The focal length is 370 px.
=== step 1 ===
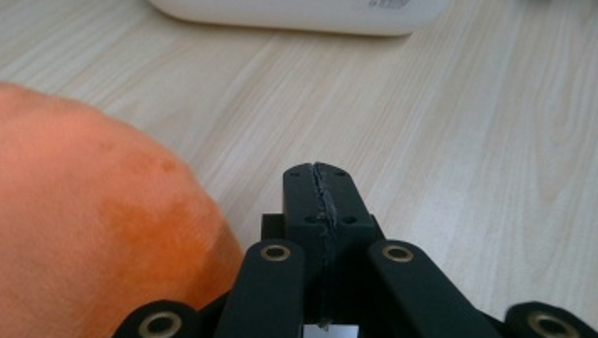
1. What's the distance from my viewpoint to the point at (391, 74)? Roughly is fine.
8 inches
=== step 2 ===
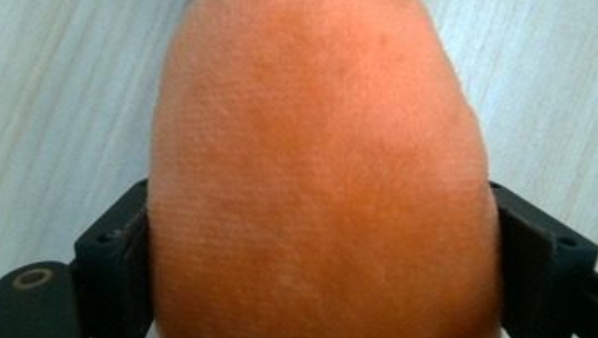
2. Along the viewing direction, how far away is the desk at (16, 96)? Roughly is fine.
4 inches
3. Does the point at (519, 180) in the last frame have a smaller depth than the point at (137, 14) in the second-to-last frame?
Yep
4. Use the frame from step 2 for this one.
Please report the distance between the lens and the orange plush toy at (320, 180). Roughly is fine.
2 inches
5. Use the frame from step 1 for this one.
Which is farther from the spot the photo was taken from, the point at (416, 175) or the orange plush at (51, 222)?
The point at (416, 175)
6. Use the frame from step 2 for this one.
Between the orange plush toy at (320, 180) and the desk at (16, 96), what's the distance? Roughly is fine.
4 inches
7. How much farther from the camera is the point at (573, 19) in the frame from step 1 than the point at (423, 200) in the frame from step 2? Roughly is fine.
8 inches
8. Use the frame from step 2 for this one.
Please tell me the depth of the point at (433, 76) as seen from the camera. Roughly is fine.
3 inches
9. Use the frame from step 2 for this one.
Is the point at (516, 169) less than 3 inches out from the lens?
Nope
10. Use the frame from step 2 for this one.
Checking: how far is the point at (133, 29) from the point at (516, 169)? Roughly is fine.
5 inches
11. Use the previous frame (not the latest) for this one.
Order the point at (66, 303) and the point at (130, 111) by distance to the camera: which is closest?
The point at (66, 303)
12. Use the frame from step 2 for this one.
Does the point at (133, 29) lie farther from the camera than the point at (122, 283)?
Yep
